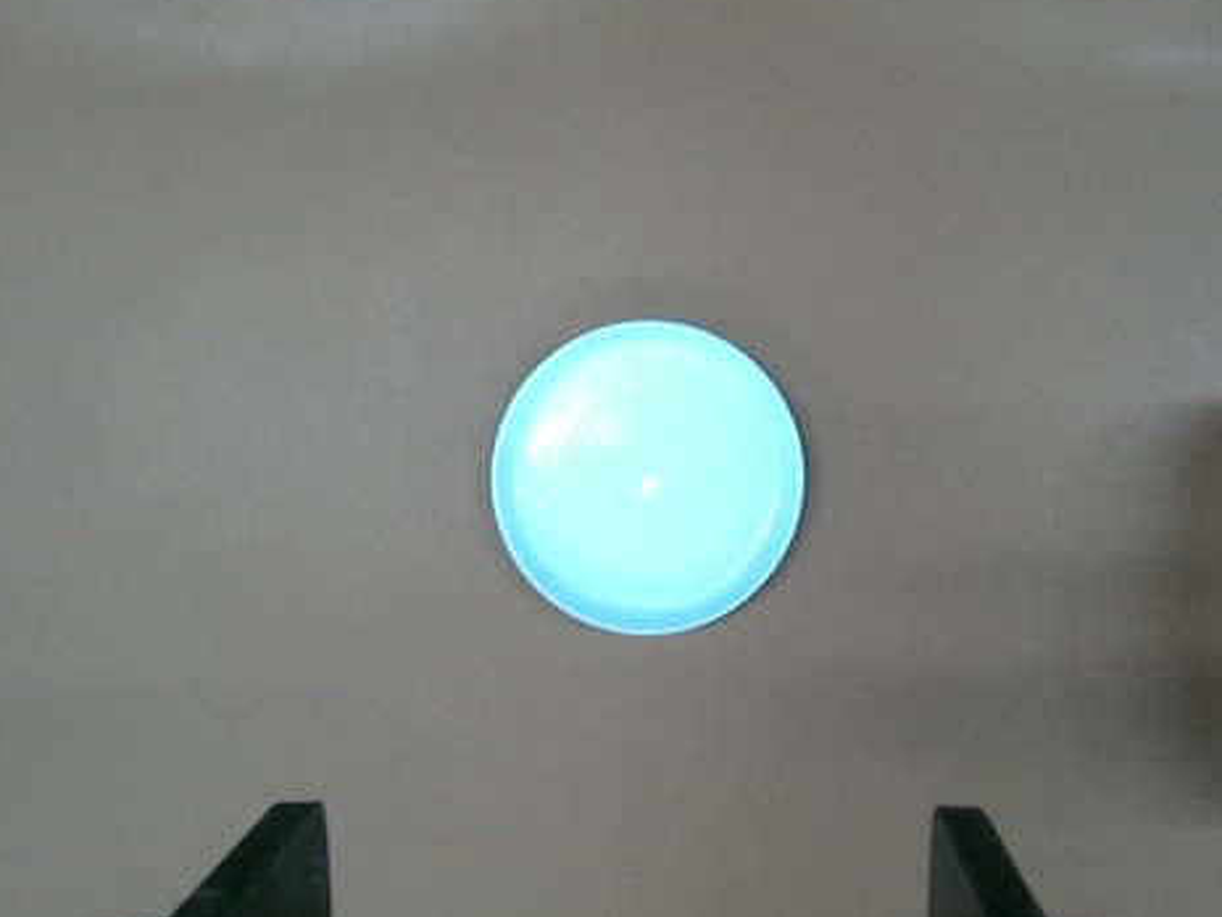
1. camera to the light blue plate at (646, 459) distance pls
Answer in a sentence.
I'd estimate 618 mm.
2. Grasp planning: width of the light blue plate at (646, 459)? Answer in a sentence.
I'd put it at 186 mm.
